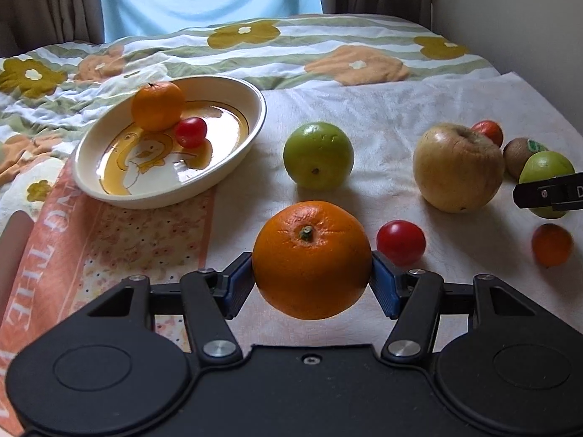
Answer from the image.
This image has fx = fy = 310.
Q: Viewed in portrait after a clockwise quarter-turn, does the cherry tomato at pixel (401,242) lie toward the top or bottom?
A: bottom
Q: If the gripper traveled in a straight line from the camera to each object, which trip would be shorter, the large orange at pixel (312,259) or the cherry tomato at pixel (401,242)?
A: the large orange
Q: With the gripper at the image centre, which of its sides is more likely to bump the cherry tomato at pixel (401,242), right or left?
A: right
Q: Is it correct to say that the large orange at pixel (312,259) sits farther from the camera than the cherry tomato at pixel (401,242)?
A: no
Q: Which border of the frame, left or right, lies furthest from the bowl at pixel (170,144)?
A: right
